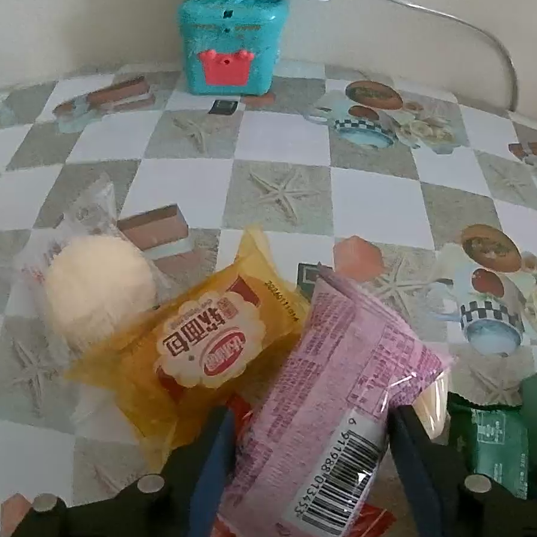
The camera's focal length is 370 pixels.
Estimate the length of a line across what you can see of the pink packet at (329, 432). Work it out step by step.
Actual span ≈ 4.0 cm
Edge pixels: (265, 400), (381, 458)
Span in the image = √((381 - 265)² + (458 - 400)²) = 130 px
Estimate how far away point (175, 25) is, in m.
0.24
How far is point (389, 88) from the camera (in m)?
0.29
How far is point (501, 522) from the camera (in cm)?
5.9
